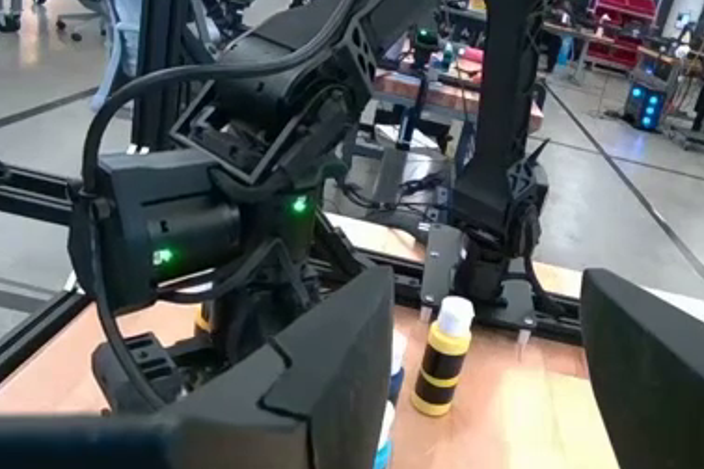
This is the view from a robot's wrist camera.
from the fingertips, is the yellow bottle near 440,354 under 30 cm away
No
